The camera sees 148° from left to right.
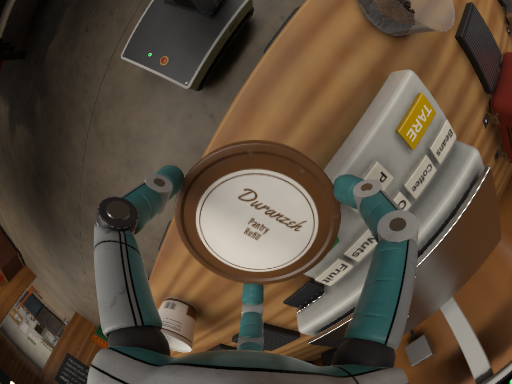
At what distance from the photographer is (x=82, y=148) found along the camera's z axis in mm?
1168

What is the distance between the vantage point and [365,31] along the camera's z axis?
17.2 centimetres

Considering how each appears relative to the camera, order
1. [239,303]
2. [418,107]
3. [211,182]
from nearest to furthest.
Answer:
[211,182]
[418,107]
[239,303]

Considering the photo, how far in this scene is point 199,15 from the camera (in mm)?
629

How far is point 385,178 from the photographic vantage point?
0.186 metres

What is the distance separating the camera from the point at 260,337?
0.372ft

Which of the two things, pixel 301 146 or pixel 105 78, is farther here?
pixel 105 78

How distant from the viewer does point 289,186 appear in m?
0.117

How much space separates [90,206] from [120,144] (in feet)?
2.604

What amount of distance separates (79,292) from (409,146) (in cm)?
443.4

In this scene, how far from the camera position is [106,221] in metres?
0.057

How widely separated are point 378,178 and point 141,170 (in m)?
1.416

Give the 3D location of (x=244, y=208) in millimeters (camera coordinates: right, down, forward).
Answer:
(-7, 10, 125)

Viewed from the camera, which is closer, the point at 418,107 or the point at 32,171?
the point at 418,107

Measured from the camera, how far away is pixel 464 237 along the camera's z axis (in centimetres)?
15.4

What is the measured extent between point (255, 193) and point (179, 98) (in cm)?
116.2

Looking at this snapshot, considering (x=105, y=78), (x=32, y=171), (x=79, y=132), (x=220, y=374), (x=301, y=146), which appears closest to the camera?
(x=220, y=374)

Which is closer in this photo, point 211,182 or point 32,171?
point 211,182

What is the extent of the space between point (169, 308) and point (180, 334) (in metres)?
0.069

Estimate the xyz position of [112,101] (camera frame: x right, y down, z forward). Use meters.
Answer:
(-0.997, -0.629, 1.024)

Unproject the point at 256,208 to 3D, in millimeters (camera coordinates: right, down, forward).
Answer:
(0, 10, 125)

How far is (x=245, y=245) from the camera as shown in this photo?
0.138m

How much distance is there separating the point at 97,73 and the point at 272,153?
164.6 centimetres
